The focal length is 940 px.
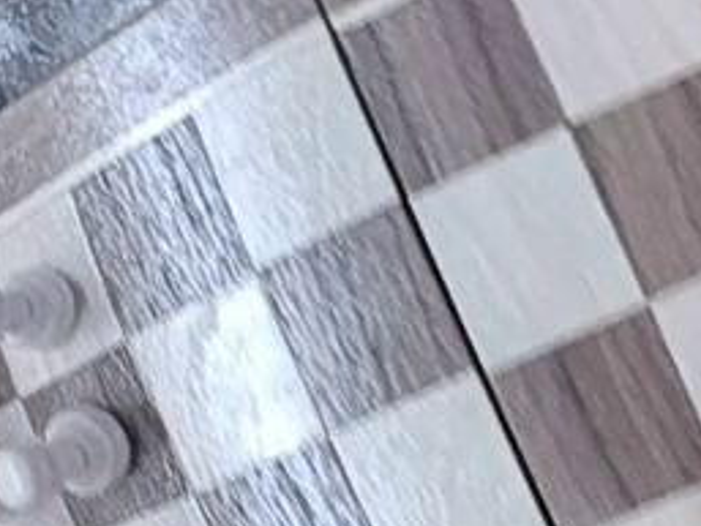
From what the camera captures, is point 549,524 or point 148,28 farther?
point 148,28

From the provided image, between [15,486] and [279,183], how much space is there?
6.8 cm

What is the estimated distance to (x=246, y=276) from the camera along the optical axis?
16.2 centimetres

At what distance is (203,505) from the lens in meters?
0.17

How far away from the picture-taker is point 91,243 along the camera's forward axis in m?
0.17

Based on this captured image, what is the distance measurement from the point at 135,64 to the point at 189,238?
0.112ft

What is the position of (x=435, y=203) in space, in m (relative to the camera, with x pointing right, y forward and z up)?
(0.014, 0.150, 0.010)

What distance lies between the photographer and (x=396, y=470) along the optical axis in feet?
0.51

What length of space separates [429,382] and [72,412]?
0.221 ft

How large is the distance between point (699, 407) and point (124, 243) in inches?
4.13

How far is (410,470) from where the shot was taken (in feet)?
0.50

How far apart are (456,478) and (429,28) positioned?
0.242ft

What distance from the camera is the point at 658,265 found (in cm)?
13.9

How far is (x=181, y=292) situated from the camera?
0.17 metres

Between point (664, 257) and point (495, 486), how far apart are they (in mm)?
46

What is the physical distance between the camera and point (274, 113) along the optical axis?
15.9 centimetres

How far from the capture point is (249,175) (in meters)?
0.16

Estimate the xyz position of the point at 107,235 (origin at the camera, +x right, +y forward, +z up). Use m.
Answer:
(-0.045, 0.171, 0.005)

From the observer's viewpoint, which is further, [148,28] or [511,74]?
[148,28]

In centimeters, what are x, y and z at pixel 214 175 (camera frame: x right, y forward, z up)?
(-2.4, 16.3, 1.5)
